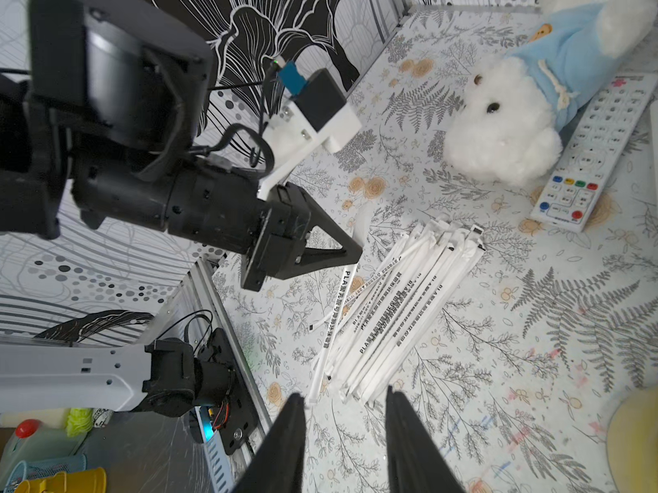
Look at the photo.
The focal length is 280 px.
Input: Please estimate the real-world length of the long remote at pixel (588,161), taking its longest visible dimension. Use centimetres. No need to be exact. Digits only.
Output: 18
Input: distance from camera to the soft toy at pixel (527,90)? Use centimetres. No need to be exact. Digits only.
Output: 29
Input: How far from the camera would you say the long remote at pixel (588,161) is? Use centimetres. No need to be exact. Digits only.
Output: 30
